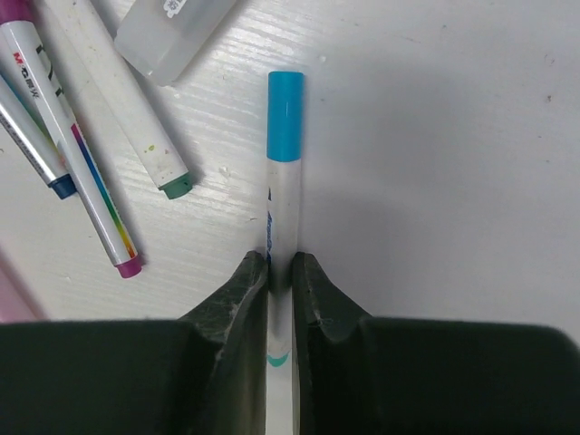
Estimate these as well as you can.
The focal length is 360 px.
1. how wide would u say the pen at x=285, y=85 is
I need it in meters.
Side to side, the width of the pen at x=285, y=85 is about 0.01 m.
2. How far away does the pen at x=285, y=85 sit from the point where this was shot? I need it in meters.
The estimated depth of the pen at x=285, y=85 from the camera is 0.12 m.
